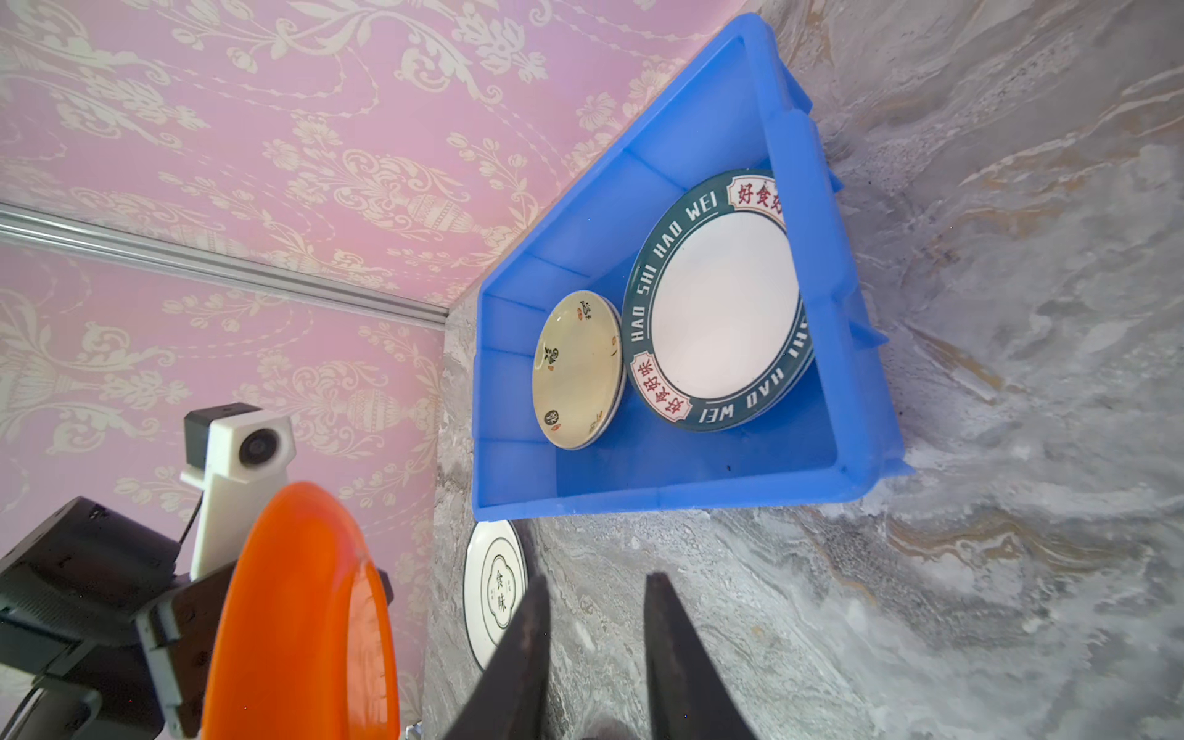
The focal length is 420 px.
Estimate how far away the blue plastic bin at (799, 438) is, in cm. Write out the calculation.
Real size ~ 24.1 cm
Edges: (670, 84), (692, 507)
Size in pixels = sqrt((692 - 670)**2 + (507 - 84)**2) = 424 px
Depth = focal length * real size / size in pixels = 420 * 24.1 / 424 = 23.9 cm
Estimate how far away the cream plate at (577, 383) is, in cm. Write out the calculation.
Real size ~ 15.2 cm
Edges: (578, 291), (578, 448)
Size in pixels = 448 - 291 = 157 px
Depth = focal length * real size / size in pixels = 420 * 15.2 / 157 = 40.7 cm
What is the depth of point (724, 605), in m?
0.293
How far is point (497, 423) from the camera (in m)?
0.448
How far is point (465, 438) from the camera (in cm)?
70.7
